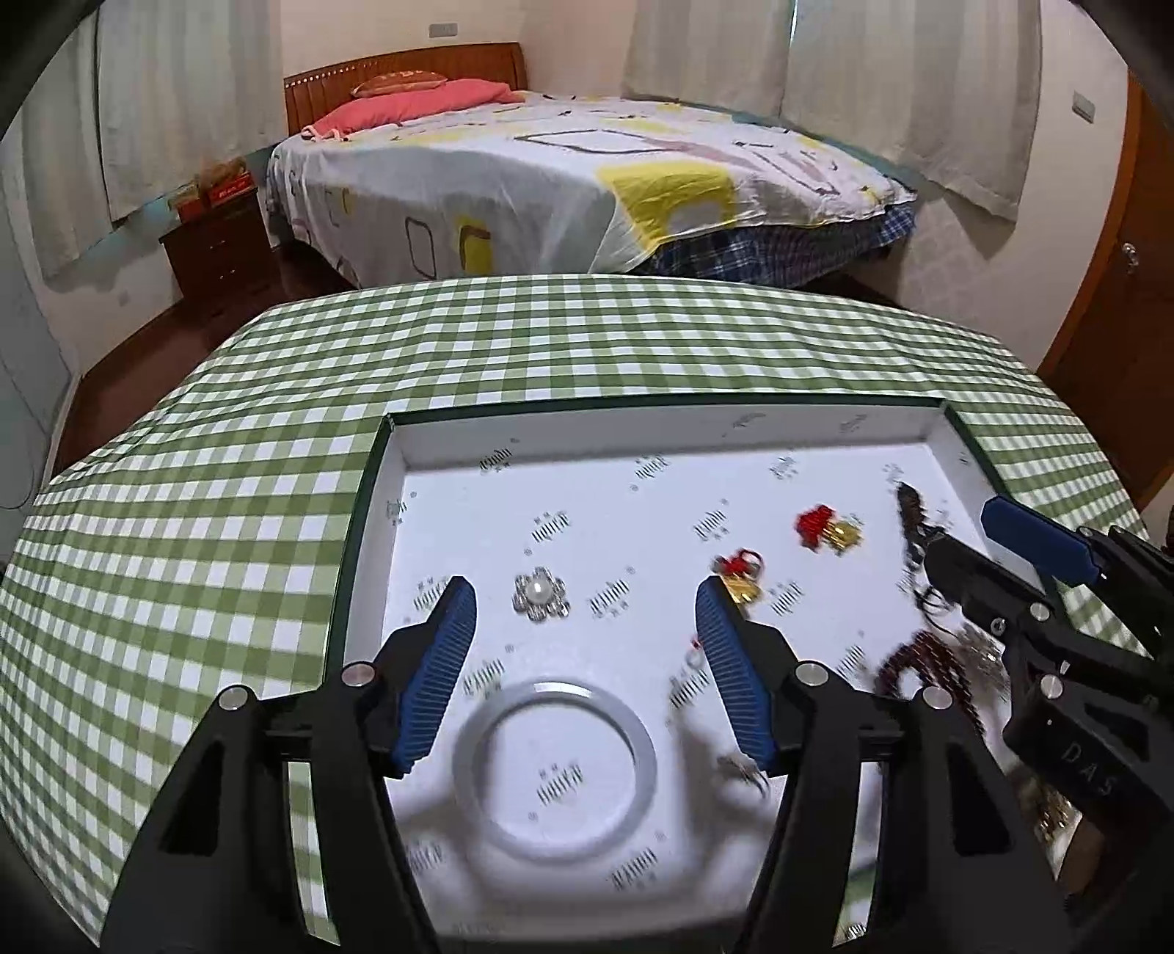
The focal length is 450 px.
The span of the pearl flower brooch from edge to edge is 2.1 centimetres.
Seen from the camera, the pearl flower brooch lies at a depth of 17.7 centimetres.
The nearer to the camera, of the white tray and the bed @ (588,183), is the white tray.
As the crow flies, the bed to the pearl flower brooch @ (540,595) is 39.1 centimetres.
